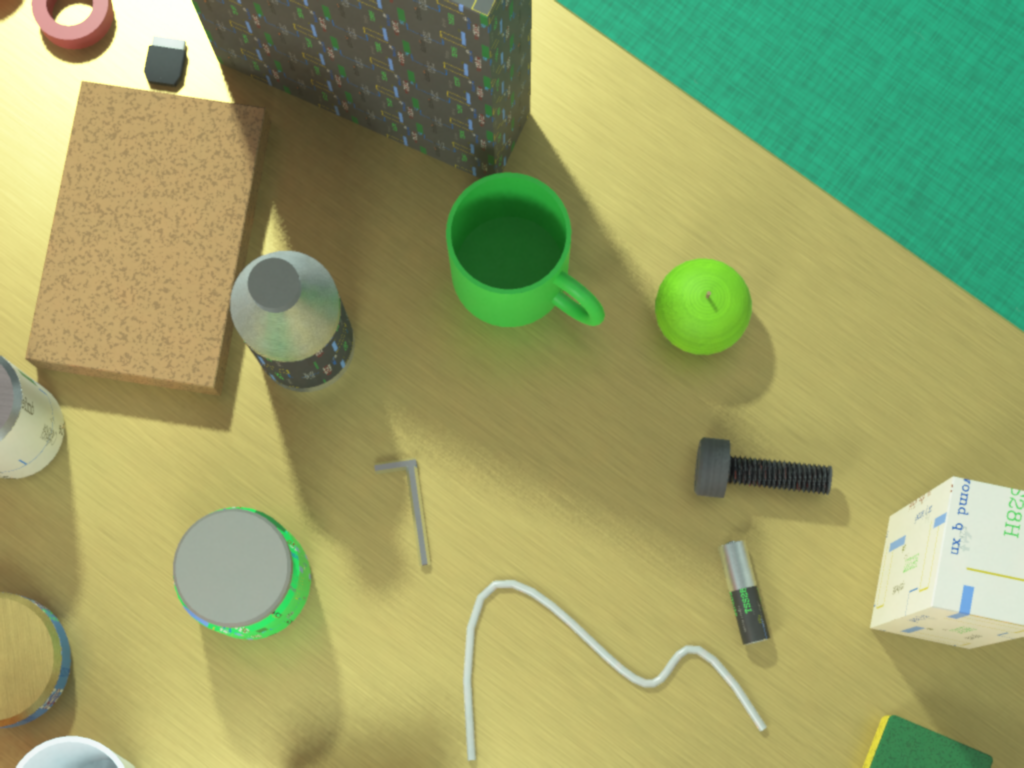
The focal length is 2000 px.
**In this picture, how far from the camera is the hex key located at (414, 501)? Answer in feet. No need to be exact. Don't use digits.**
four feet

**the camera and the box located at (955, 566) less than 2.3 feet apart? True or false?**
false

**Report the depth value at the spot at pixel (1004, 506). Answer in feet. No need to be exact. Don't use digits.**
four feet

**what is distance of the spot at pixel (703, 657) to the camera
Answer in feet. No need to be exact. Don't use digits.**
four feet

